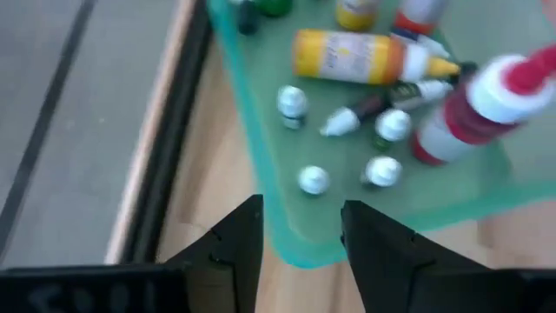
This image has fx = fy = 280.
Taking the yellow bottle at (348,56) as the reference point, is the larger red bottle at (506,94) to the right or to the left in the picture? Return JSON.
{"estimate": "right"}

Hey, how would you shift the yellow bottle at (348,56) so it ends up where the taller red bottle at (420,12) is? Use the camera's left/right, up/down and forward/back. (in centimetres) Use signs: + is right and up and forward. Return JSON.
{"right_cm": 5.6, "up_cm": 3.6, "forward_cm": 0.5}

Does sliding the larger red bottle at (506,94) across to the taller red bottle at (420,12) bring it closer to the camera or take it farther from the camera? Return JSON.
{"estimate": "farther"}

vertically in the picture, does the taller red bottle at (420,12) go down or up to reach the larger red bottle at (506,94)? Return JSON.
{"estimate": "down"}

